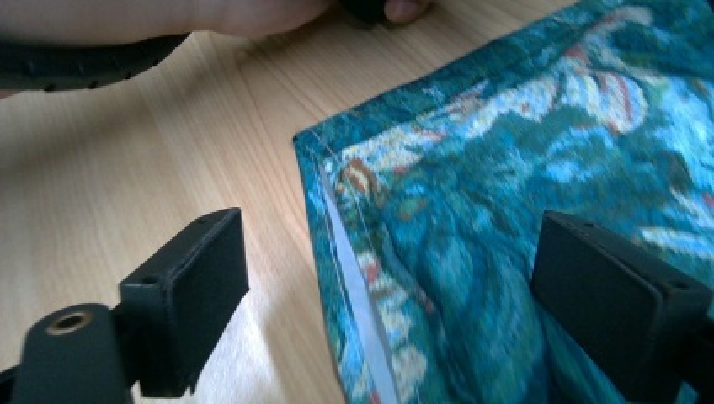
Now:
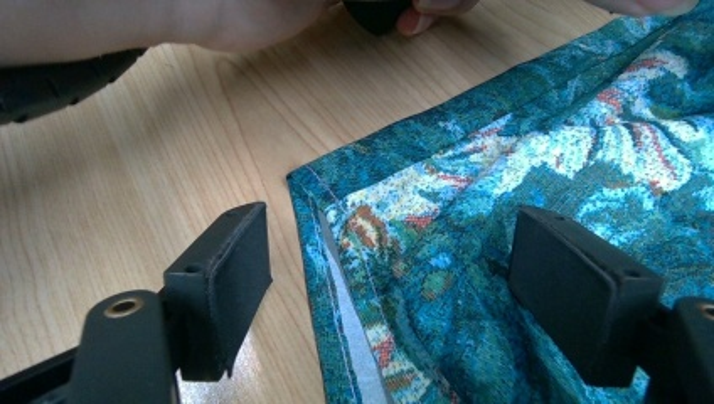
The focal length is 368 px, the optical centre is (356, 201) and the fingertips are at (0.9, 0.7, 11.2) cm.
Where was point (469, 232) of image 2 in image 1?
[442, 166]
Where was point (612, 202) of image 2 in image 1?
[578, 141]
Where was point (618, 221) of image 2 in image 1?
[585, 158]
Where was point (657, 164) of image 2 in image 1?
[619, 106]
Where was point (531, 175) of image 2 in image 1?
[499, 121]
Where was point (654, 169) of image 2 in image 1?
[615, 112]
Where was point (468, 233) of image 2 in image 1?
[442, 167]
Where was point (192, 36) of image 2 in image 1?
[208, 20]
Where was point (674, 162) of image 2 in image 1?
[634, 105]
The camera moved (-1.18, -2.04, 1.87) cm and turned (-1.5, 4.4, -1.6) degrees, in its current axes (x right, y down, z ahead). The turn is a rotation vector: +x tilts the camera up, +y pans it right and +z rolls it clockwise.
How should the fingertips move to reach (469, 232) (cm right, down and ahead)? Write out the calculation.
In image 1: (442, 166)
Lens distortion: small
With the camera's turn undone = (442, 166) rotated by (1.5, -4.4, 1.6) degrees = (414, 159)
Disparity in y = 159 − 232 = -73 px
Pixels from centre = 159 − 201 = -42 px
Depth = (focal length × move down − pixels from centre × move ahead) ÷ disparity = (368 × (-2.04) − (-42) × 1.87) ÷ (-73) = (-750.72 − (-78.54)) ÷ (-73) = -672.18 ÷ (-73) = 9.2 cm
Right of the camera = (x − centre x) × depth ÷ focal length = (469 − 356) × 9.2 ÷ 368 = 2.8 cm
Down from the camera = (y − centre y) × depth ÷ focal length = (232 − 201) × 9.2 ÷ 368 = 0.8 cm
From the fingertips = (right, down, depth) − fingertips = (2.8, 0.8, 9.2) − (0.9, 0.7, 11.2) = (1.9, 0.1, -2.0) cm
Between the fingers? yes
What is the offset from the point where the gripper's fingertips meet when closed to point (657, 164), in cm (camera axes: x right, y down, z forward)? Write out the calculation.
In image 1: (619, 106)
Lens distortion: small
With the camera's turn undone = (619, 106) rotated by (1.5, -4.4, 1.6) degrees = (583, 107)
Disparity in x = 583 − 657 = -74 px
Pixels from centre = 583 − 356 = 227 px
Depth = (focal length × move right − pixels from centre × move ahead) ÷ disparity = (368 × (-1.18) − 227 × 1.87) ÷ (-74) = (-434.24 − 424.49) ÷ (-74) = -858.73 ÷ (-74) = 11.6 cm
Right of the camera = (x − centre x) × depth ÷ focal length = (657 − 356) × 11.6 ÷ 368 = 9.5 cm
Down from the camera = (y − centre y) × depth ÷ focal length = (164 − 201) × 11.6 ÷ 368 = -1.2 cm
From the fingertips = (right, down, depth) − fingertips = (9.5, -1.2, 11.6) − (0.9, 0.7, 11.2) = (8.6, -1.9, 0.4) cm
Between the fingers? no
